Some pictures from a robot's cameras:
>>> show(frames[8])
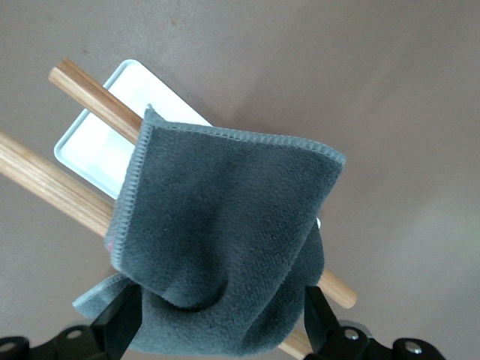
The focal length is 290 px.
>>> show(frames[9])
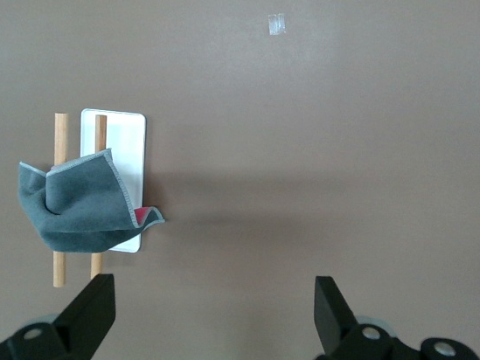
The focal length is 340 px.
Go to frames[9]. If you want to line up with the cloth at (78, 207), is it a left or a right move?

Left

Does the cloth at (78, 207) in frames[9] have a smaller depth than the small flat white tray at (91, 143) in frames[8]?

No

